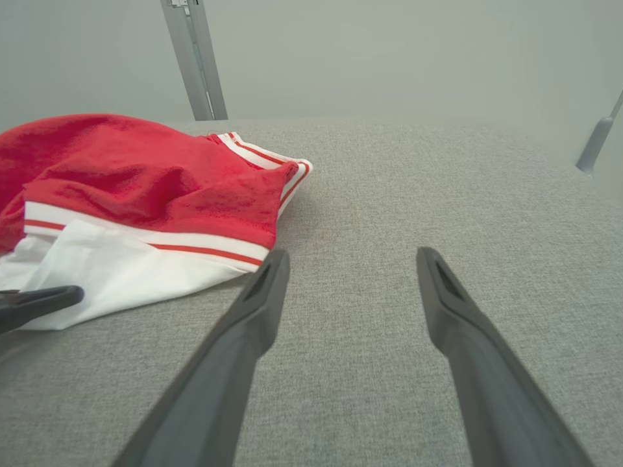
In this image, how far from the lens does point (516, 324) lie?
0.569 feet

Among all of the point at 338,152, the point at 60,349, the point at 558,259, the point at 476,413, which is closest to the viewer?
the point at 476,413

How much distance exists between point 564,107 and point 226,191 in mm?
900

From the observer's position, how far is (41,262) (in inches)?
7.44

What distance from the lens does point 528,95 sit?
2.323 ft

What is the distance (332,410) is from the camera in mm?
149

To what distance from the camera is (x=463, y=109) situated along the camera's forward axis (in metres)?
0.73

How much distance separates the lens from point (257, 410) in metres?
0.15

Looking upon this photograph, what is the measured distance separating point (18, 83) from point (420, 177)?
33.37 inches

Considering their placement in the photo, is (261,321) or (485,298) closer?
(261,321)

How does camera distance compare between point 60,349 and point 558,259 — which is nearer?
point 60,349

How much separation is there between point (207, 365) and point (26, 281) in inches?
7.45

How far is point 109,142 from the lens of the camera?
0.750 feet

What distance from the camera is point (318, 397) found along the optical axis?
6.06 inches

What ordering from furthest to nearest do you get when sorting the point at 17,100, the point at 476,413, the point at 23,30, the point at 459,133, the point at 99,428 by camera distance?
1. the point at 17,100
2. the point at 23,30
3. the point at 459,133
4. the point at 99,428
5. the point at 476,413

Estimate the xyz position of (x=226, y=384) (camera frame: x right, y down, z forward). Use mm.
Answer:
(-16, 29, 62)

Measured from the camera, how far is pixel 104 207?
0.21 metres

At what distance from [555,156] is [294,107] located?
0.55m

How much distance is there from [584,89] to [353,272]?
88.2cm

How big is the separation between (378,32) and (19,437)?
2.462 ft

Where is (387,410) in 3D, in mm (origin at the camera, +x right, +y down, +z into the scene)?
(36, 83, 147)

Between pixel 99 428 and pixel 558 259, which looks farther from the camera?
pixel 558 259

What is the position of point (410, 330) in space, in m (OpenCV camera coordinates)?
(0.055, 0.054, 0.175)
